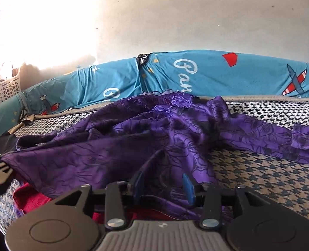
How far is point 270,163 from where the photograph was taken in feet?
0.783

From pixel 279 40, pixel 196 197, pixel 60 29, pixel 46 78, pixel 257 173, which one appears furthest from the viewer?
pixel 46 78

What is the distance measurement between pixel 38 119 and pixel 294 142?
961mm

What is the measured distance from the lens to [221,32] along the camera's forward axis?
1.755ft

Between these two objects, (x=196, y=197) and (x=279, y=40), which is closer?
(x=196, y=197)

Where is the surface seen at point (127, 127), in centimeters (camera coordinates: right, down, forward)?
(-6.5, 0.5, 38.6)

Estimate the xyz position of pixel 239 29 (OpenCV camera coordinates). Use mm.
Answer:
(342, -406, 511)

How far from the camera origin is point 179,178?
234mm

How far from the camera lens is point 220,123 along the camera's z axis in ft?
1.133

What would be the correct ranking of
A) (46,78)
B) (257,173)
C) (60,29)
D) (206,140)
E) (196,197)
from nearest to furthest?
1. (196,197)
2. (257,173)
3. (206,140)
4. (60,29)
5. (46,78)

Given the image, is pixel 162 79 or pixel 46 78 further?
pixel 46 78

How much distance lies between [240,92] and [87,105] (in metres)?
0.603

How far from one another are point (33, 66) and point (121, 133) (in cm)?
82.8

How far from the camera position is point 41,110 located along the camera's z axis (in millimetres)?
699

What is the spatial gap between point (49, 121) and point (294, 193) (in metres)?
0.819

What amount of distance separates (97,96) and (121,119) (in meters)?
0.267

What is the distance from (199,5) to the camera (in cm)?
50.1

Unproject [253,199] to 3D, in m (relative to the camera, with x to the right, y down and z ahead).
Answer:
(0.052, 0.038, 0.067)

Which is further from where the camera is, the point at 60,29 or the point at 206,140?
the point at 60,29

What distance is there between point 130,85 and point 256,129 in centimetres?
45.2

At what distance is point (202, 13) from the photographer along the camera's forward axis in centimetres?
51.5

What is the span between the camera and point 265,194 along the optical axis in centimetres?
18.3

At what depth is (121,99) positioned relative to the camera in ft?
1.571
